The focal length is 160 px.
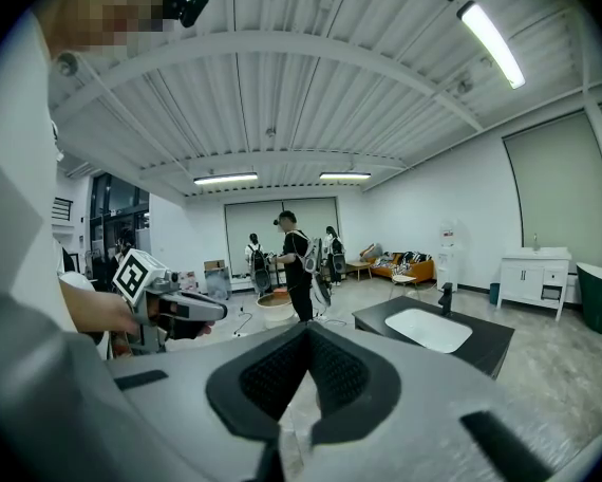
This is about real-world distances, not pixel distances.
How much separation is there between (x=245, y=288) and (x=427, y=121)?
18.139 ft

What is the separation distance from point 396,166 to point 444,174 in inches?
41.83

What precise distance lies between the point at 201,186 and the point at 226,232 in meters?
1.458

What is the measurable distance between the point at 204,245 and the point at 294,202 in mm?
2993

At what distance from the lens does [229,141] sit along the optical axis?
2146 mm

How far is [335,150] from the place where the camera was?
9.216ft

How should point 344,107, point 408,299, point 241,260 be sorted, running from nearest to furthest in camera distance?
point 408,299, point 344,107, point 241,260

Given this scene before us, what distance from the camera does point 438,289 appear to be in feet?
7.953

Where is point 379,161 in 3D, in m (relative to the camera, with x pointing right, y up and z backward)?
(1.689, 1.739, -3.048)

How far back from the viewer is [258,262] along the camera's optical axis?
11.079 feet

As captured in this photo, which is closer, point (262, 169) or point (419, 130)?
point (419, 130)

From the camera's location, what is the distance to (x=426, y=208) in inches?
115.69

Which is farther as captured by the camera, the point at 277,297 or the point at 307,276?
the point at 277,297

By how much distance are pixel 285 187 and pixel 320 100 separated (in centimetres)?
323.6

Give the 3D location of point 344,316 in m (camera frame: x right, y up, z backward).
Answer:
(0.691, -1.196, -2.322)

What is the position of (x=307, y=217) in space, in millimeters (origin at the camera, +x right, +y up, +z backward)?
(213, 744, -4943)

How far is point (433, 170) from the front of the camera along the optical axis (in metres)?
2.589

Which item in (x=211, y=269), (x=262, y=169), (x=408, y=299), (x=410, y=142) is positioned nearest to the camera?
(x=408, y=299)

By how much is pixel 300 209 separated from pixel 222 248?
103.31 inches

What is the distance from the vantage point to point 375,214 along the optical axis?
15.342ft

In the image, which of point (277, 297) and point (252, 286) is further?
point (252, 286)

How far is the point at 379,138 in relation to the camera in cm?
240.1

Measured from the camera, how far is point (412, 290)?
2716mm
